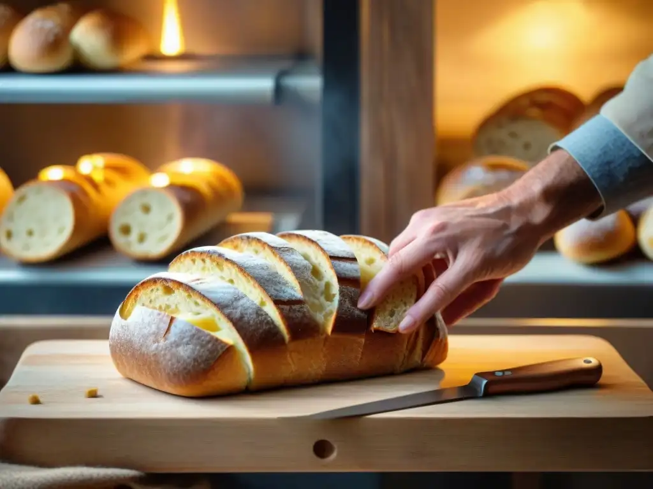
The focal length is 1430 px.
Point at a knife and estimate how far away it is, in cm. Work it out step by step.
Pixel: (488, 388)
Opposite edges: (300, 416), (601, 367)
Size in pixels = √((601 − 300)² + (416 − 367)²) = 305 px
Actual size ≈ 23.5 cm
Distance = focal length × actual size / size in pixels = 1430 × 23.5 / 305 = 110.2 cm
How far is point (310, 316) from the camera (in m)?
1.116
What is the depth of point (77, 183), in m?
1.532
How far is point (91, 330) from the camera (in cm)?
143.2
